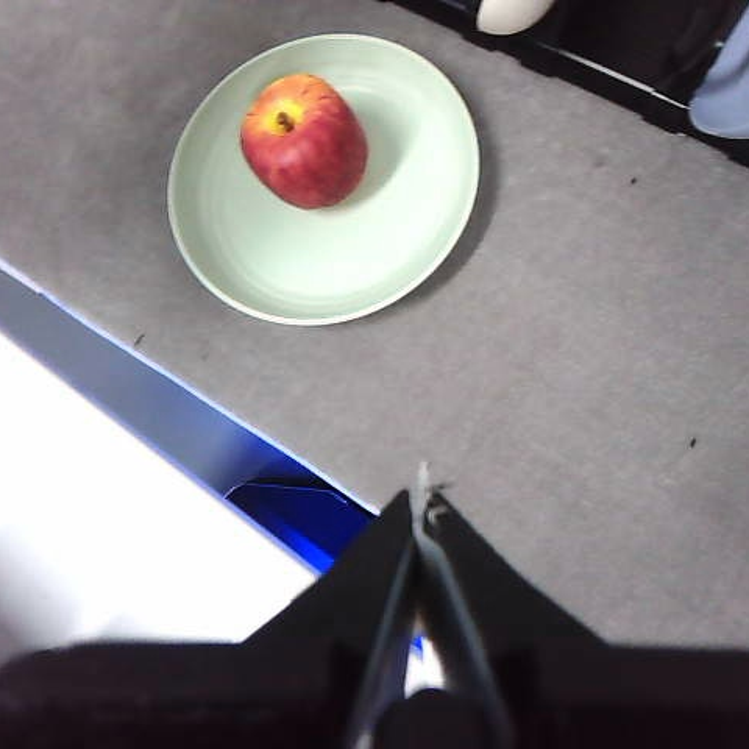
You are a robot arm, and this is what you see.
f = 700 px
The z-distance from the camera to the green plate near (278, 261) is 45.8 cm.
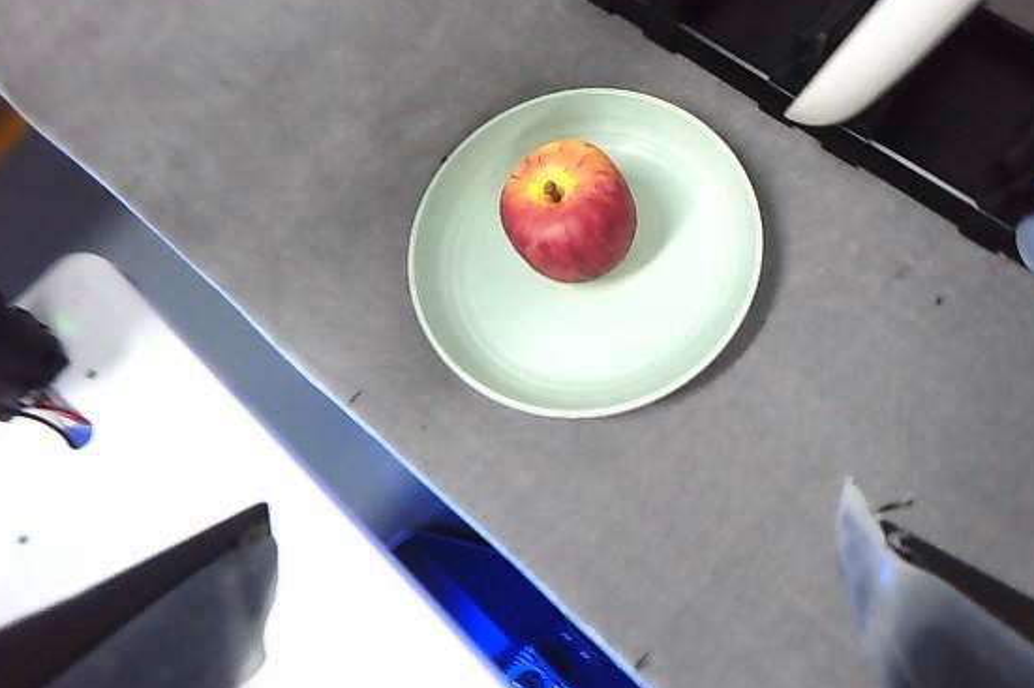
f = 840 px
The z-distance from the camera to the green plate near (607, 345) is 47.7 cm.
